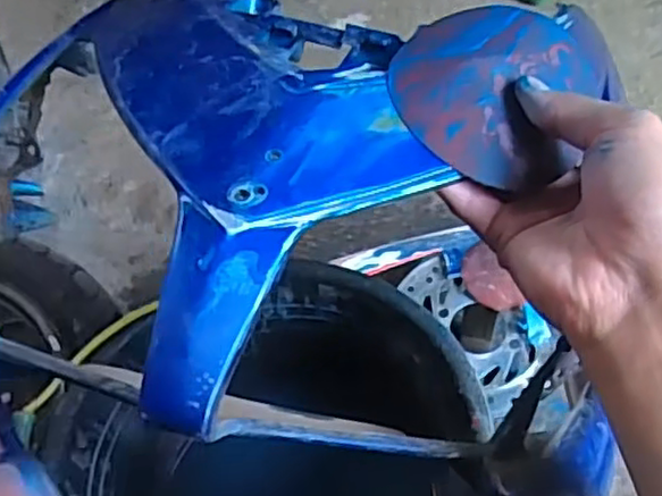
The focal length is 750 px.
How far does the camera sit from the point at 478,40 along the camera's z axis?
1.086ft

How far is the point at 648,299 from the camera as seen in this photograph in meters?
0.25

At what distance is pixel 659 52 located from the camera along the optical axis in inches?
42.40

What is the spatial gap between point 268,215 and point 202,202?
2.3 centimetres

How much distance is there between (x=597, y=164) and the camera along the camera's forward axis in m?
0.27

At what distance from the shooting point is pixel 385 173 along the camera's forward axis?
11.43 inches

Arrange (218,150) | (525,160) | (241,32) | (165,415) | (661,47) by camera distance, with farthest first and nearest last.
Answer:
1. (661,47)
2. (241,32)
3. (525,160)
4. (218,150)
5. (165,415)

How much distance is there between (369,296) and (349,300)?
0.85 inches

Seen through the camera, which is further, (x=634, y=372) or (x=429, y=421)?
(x=429, y=421)

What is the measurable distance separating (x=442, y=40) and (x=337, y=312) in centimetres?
36.7

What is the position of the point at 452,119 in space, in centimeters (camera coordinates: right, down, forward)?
(5.1, -5.3, 30.9)

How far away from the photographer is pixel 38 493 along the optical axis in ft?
0.76

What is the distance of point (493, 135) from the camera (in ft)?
1.03

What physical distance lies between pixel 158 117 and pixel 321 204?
7.7 centimetres

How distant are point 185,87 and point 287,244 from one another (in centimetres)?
9.1

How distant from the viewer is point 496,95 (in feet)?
1.04

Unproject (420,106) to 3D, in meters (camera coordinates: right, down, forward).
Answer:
(0.038, -0.059, 0.310)

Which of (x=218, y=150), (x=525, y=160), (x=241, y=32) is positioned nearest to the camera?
(x=218, y=150)

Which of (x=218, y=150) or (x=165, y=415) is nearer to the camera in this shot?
(x=165, y=415)

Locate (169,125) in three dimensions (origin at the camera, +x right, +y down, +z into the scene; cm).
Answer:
(-6.0, -4.7, 29.9)

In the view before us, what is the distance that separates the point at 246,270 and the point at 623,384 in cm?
13.8

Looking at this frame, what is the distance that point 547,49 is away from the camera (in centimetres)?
33.2
